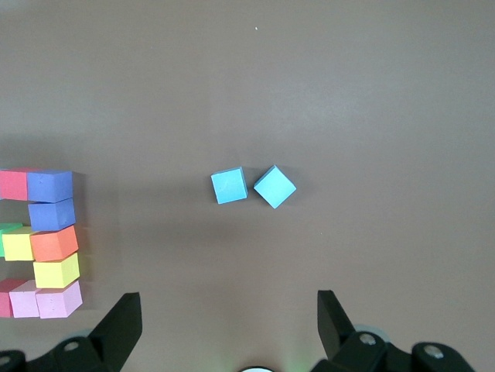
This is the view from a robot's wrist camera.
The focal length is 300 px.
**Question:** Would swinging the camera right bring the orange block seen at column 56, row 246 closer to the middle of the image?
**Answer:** No.

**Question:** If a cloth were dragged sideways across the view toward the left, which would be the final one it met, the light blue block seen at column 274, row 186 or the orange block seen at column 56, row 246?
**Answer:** The orange block.

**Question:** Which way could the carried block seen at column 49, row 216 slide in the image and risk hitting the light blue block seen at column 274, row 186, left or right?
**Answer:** Right.

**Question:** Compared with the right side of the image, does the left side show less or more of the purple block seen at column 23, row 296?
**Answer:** More.

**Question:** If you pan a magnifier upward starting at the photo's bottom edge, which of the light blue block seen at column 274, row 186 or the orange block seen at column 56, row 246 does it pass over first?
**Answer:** The orange block.

